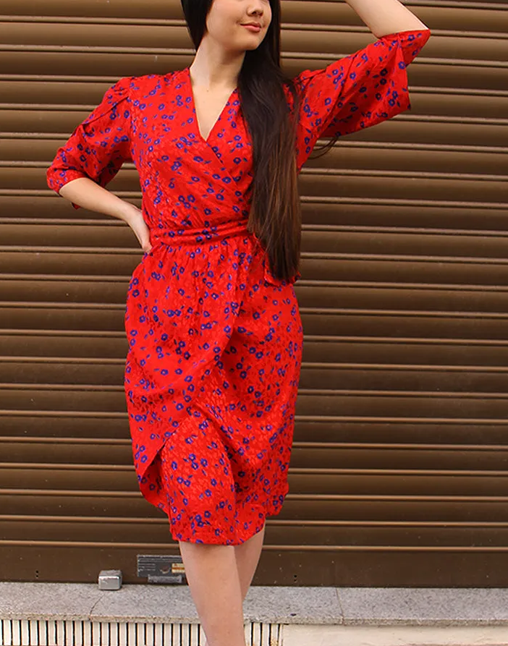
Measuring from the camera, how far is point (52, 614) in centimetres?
314

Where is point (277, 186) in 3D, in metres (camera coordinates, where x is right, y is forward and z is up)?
(0.06, 2.26, 0.35)

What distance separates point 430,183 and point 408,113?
0.27 metres

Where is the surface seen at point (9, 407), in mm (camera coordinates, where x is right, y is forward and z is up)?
(-952, 3358, -329)

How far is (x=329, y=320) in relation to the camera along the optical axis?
3.32 metres

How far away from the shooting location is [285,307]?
2430 millimetres

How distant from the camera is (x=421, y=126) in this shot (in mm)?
3276

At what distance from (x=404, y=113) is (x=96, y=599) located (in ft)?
7.15

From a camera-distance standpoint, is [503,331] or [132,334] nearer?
[132,334]

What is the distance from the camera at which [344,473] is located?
11.0 ft

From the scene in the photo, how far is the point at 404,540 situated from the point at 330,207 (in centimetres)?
134

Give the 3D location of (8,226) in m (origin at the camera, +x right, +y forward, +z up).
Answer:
(-0.93, 3.30, 0.37)

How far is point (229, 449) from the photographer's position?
2374 millimetres

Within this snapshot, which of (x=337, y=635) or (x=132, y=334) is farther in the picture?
(x=337, y=635)

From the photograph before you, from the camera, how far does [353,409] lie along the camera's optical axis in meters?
3.35

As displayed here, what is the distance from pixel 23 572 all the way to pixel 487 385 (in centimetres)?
197

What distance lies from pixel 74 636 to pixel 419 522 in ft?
4.56

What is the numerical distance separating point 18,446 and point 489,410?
185 centimetres

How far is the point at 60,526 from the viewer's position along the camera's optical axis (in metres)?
3.37

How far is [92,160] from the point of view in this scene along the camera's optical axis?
258 cm

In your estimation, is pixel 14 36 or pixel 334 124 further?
pixel 14 36
